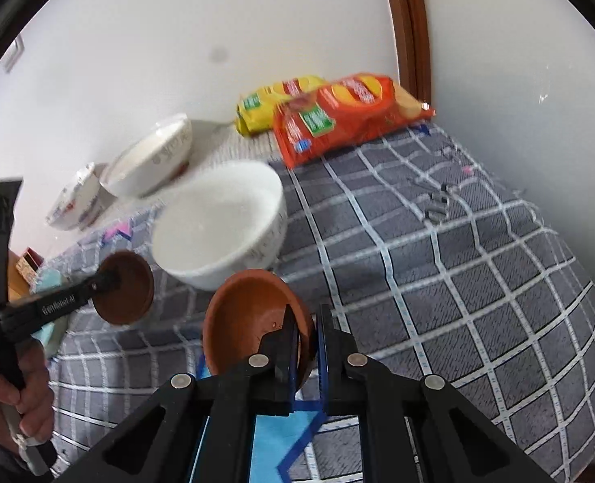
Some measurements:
When the grey checked cloth located at (465, 264) and the spot at pixel (448, 351) are compared by distance to the camera, the closer is the spot at pixel (448, 351).
The distance from the camera to the spot at pixel (248, 287) is 4.8 inches.
The z-distance from the camera to the plain white bowl located at (222, 223) is 9.1 inches.
The camera is separated from the spot at pixel (226, 211) by 9.2 inches.
The range from the camera to the spot at pixel (165, 253) is 7.3 inches.
